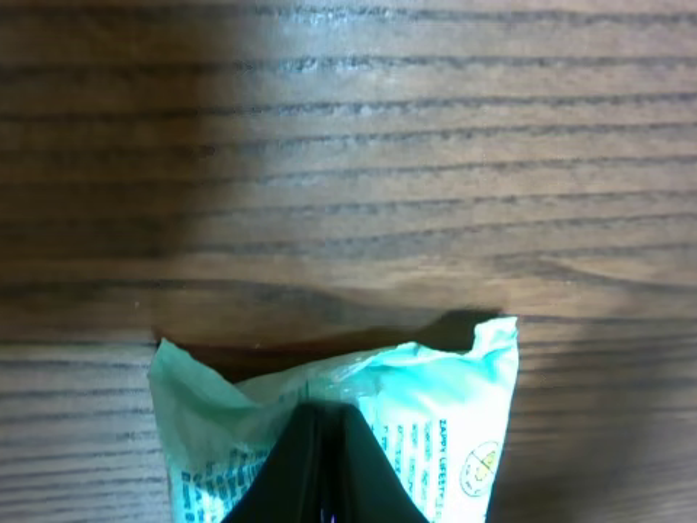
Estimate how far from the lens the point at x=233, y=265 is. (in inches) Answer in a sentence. The point at x=233, y=265 lies at roughly 3.6 inches from the camera.
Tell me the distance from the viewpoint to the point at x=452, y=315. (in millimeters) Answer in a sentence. The distance from the camera to the point at x=452, y=315 is 111 millimeters.
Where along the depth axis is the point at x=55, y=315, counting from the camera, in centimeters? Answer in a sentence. From the viewpoint of this photo, the point at x=55, y=315 is 8.4 centimeters away.
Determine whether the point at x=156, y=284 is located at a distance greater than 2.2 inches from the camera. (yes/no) yes
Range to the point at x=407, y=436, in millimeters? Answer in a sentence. From the lens, the point at x=407, y=436 is about 100 millimeters away.
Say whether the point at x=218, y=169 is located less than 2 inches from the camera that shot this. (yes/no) no
